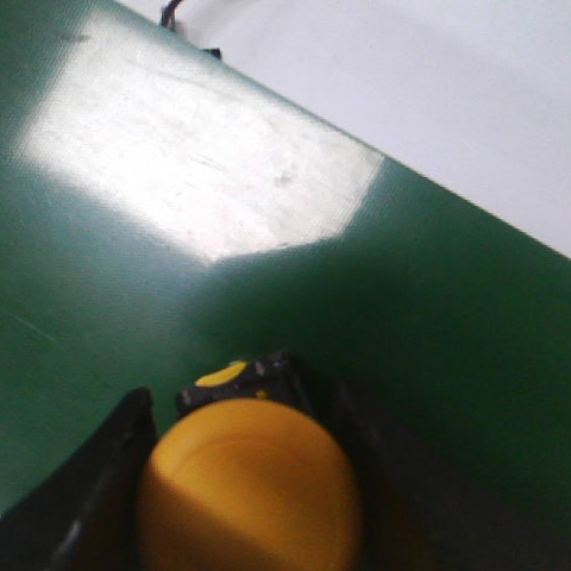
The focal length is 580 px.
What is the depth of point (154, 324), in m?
0.17
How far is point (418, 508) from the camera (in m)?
0.07
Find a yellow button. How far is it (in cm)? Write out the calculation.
Location: (249, 488)
Opposite edges: (142, 484), (356, 484)
Span in pixels = 356 − 142 = 214 px
Physical span ≈ 3.5 cm
Distance = focal length × physical span / span in pixels = 580 × 3.5 / 214 = 9.5 cm
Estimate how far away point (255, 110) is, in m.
0.17
